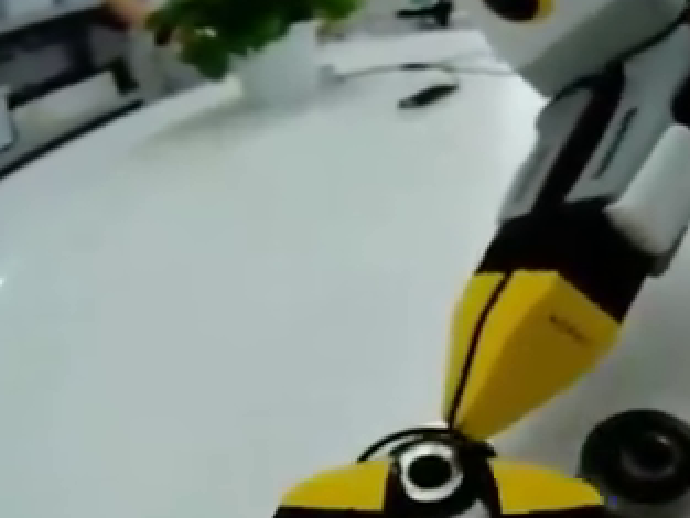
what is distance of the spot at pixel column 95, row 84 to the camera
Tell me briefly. About 213.4 cm from the camera.
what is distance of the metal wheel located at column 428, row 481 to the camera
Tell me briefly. About 12.2 cm from the camera.
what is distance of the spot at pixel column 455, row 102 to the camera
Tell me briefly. About 55.5 cm from the camera.
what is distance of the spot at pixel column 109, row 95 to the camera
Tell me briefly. About 220.5 cm from the camera.
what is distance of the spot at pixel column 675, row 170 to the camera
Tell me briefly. About 9.0 cm from the camera.
